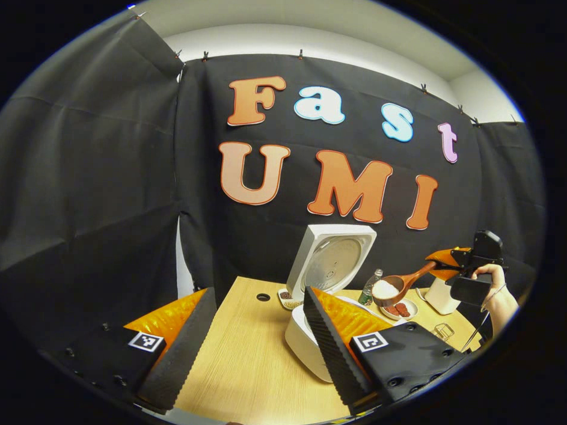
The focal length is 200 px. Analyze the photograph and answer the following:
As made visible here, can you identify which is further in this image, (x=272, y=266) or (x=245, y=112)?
(x=272, y=266)

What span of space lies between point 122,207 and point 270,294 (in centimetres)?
69.1

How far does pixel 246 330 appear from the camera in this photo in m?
0.484

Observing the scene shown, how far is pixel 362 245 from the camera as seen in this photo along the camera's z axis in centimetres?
49.4

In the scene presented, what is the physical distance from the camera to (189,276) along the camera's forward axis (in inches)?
38.42

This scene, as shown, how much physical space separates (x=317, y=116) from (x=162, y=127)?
28.00 inches

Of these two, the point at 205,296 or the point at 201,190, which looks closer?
the point at 205,296

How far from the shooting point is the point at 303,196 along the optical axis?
2.709 feet

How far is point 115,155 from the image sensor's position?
42.0 cm

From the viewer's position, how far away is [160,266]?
746mm

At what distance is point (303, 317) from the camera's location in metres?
0.421

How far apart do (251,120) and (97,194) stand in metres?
0.717

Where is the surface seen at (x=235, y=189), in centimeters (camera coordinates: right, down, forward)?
(-22.2, -12.5, 86.6)

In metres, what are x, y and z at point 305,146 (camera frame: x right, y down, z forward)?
(0.103, -0.322, 0.784)

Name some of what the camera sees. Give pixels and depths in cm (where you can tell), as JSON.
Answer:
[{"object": "wooden spoon", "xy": [392, 290]}, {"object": "white rice cooker", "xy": [303, 346], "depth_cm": 36.1}]

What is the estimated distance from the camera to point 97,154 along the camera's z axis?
0.337m

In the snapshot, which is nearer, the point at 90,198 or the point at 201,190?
the point at 90,198

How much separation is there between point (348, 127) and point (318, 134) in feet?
0.487
